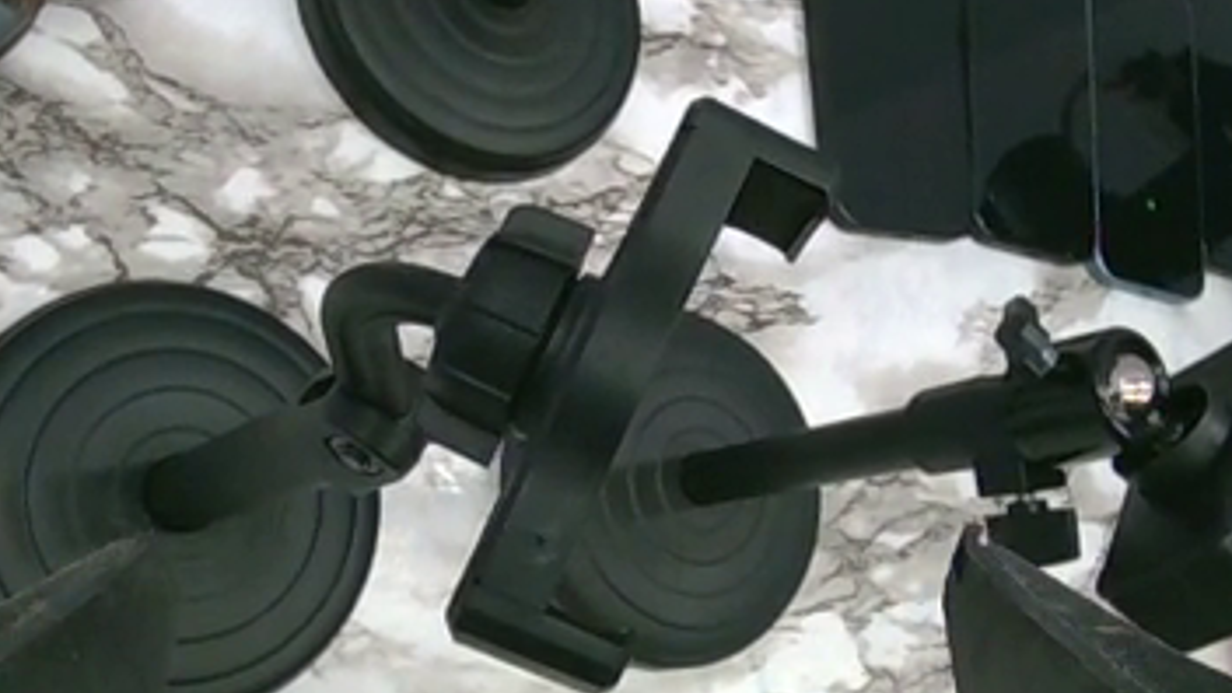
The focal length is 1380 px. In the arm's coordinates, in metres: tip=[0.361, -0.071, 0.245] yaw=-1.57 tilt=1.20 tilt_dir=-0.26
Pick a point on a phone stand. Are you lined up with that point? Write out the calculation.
Phone stand: pixel (537, 425)
Spot straight below the gripper: (477, 593)
Offset right in the picture ≈ 0.006 m
Offset up in the picture ≈ 0.020 m
Picture right, in the arm's axes = (cos(yaw), sin(yaw)) = (cos(-1.57), sin(-1.57)) = (0.001, -1.000)
Picture up, in the arm's axes = (-sin(yaw), cos(yaw)) = (1.000, 0.001)
Move = offset right × picture right + offset up × picture up = 0.006 × (0.001, -1.000) + 0.020 × (1.000, 0.001) = (0.020, -0.006) m
Goal = tip + move = (0.361, -0.071) + (0.020, -0.006) = (0.381, -0.077) m
Length of the move = √(0.020² + (-0.006)²) = 0.021 m
Lined up (within 0.02 m)? 0.021 ≥ 0.02, so no
